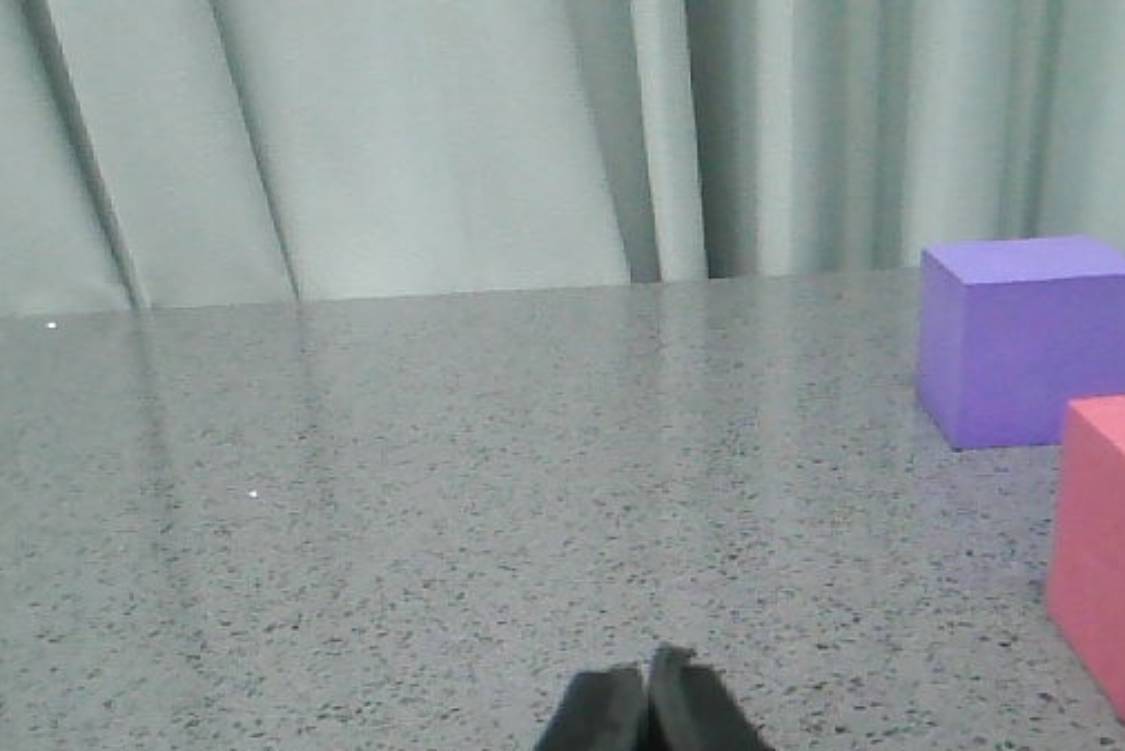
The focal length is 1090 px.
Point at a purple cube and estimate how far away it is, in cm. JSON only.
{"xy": [1030, 324], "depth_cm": 36.4}
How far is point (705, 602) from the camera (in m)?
0.300
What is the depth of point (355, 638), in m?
0.295
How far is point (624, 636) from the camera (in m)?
0.287
